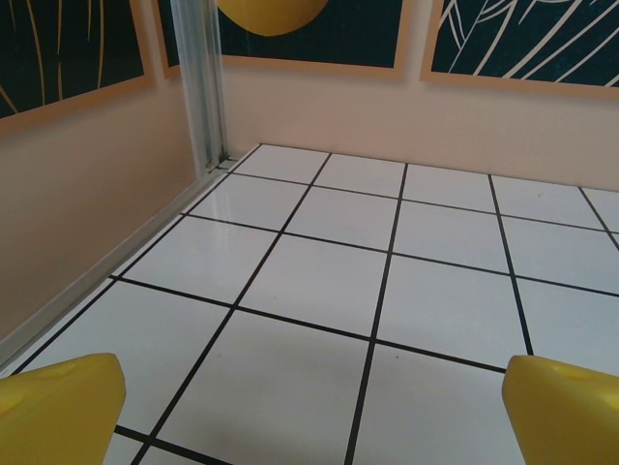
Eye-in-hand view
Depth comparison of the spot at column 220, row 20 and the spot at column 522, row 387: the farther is the spot at column 220, row 20.
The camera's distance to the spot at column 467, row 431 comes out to 20 centimetres.
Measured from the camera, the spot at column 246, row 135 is 54 centimetres away.
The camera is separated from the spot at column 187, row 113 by 49 centimetres.
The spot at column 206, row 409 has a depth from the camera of 21 centimetres.
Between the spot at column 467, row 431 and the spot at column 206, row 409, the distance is 14 centimetres.
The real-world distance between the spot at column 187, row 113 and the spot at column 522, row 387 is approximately 49 centimetres.
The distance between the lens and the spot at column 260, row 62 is 48 centimetres.
